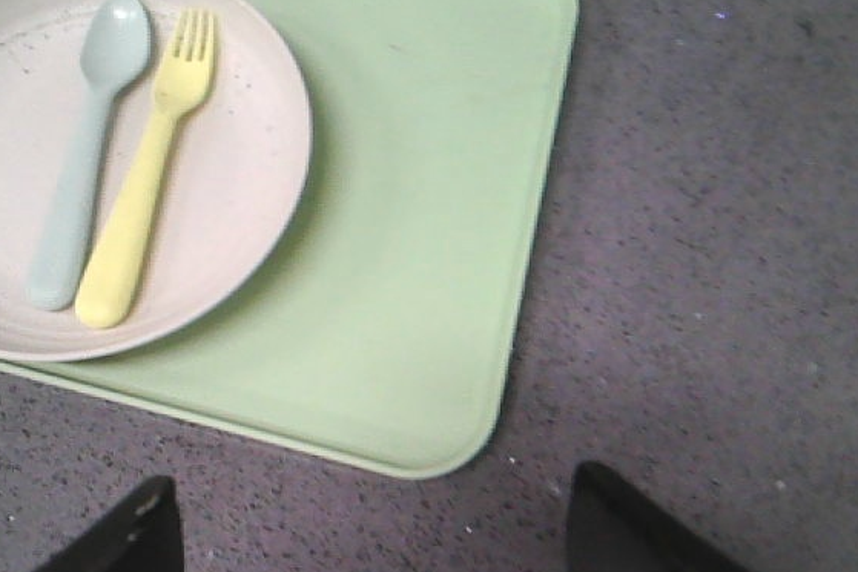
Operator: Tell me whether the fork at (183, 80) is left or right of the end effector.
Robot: Left.
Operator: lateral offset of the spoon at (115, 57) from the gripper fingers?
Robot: Left by 4.9 inches.
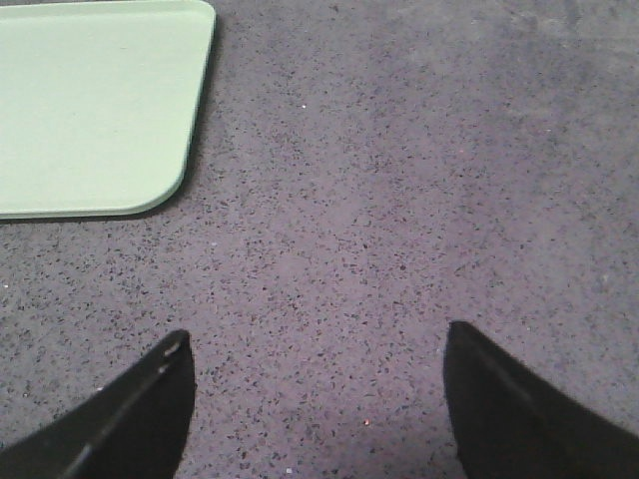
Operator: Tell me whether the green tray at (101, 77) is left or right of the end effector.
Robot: Left.
